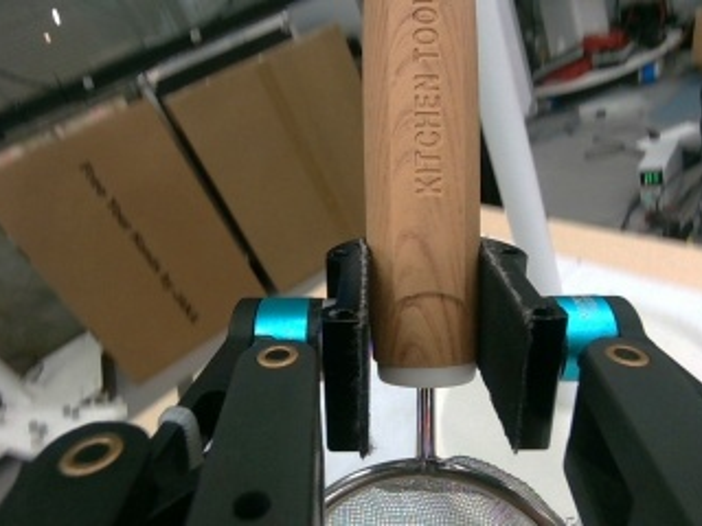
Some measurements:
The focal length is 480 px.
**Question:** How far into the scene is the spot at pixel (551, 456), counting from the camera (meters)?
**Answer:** 0.287

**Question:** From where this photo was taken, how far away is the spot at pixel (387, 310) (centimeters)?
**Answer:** 8.5

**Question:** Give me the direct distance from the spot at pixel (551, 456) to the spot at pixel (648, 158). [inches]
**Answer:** 62.3

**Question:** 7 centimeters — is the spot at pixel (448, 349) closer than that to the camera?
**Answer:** Nope

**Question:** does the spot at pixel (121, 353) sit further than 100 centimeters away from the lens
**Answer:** Yep

